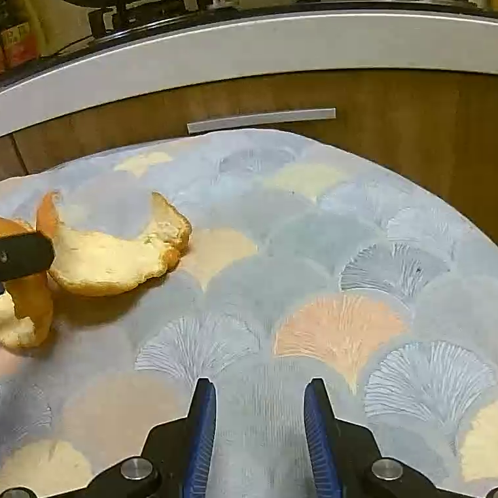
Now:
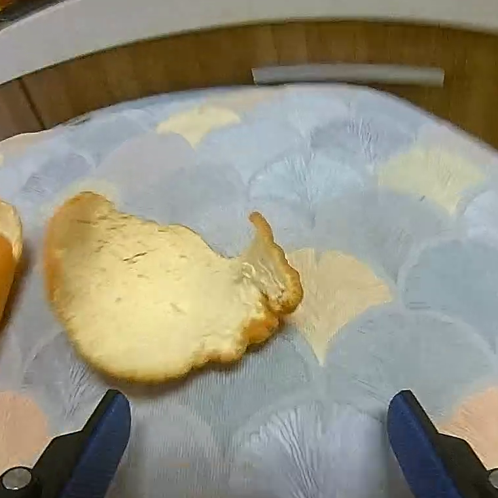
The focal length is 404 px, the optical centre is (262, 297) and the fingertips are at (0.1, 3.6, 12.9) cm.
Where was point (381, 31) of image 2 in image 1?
[286, 84]
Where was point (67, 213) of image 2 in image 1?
[46, 221]
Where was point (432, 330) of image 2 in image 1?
[283, 266]
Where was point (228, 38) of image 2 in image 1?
[169, 100]
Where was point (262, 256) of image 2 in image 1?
[162, 217]
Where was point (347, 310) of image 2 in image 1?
[225, 260]
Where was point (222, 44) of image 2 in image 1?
[165, 105]
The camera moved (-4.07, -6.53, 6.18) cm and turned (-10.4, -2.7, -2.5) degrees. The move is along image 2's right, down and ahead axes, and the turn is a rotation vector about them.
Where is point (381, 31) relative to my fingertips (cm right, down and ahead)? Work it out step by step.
Same point in image 1: (286, 84)
Lens distortion: too large to triangulate
Estimated depth ≈ 23.1 cm
Right of the camera ≈ 8.4 cm
Down from the camera ≈ -18.9 cm
From the fingertips = (right, down, depth) - fingertips = (8.4, -18.9, 23.1) - (0.1, 3.6, 12.9) = (8.3, -22.5, 10.2) cm
Would the fingertips close on that exact spot? no
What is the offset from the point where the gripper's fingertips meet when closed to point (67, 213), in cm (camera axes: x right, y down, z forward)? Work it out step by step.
Same point in image 1: (46, 221)
Lens distortion: too large to triangulate
Estimated depth ≈ 13.3 cm
Right of the camera ≈ -7.1 cm
Down from the camera ≈ -3.1 cm
From the fingertips = (right, down, depth) - fingertips = (-7.1, -3.1, 13.3) - (0.1, 3.6, 12.9) = (-7.2, -6.7, 0.4) cm
Would the fingertips close on that exact spot? no
